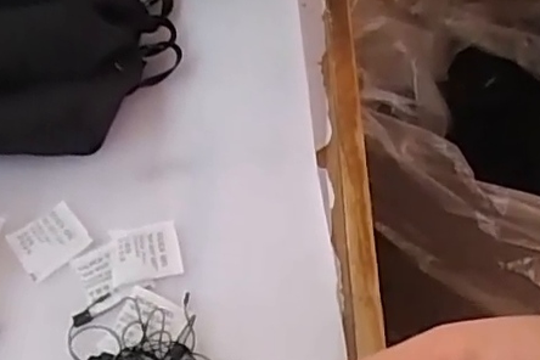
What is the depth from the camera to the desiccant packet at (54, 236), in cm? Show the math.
Edges: (18, 262), (81, 222)
True size across the view ≈ 4.6 cm
Size in pixels = √((81 − 18)² + (262 − 222)²) = 75 px
Focal length ≈ 710 px
Distance from the camera = focal length × true size ÷ size in pixels = 710 × 4.6 ÷ 75 = 43.5 cm
